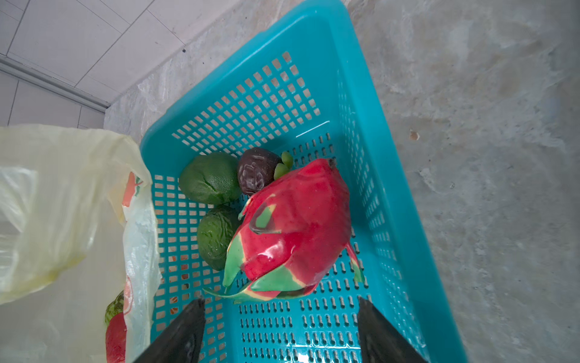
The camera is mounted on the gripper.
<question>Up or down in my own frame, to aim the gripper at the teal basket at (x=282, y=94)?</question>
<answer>Up.</answer>
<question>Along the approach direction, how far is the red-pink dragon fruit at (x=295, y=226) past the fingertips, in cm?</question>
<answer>4.8 centimeters.</answer>
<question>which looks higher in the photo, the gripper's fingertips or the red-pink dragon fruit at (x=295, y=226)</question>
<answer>The red-pink dragon fruit at (x=295, y=226).</answer>
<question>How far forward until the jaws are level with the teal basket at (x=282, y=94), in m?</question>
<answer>0.169 meters.</answer>
